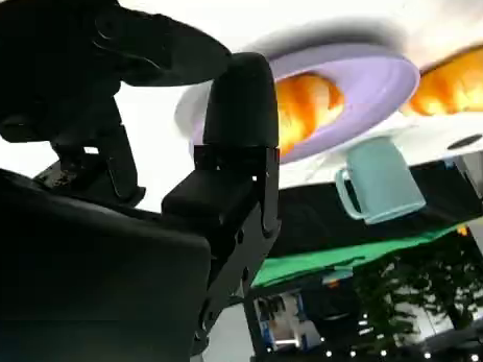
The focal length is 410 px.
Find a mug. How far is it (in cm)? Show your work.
Pixel: (389, 194)
Opposite edges: (341, 200), (408, 167)
Apparent size = sqrt((408 - 341)**2 + (200 - 167)**2) = 75 px
True size ~ 9.4 cm
Depth = focal length * true size / apparent size = 410 * 9.4 / 75 = 51.4 cm
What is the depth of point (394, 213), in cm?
52.5
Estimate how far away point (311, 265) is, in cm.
102.5
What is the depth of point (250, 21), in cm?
24.4
